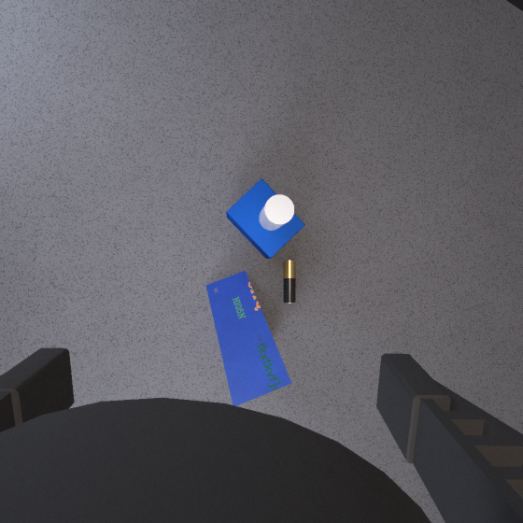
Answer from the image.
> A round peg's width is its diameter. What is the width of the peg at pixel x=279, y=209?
2.6 cm
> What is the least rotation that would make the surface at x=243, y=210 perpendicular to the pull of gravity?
0°
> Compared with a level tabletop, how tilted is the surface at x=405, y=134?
0°
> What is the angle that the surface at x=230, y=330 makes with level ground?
56°
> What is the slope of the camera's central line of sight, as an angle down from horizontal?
85°
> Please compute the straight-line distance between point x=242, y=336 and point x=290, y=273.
10.7 cm
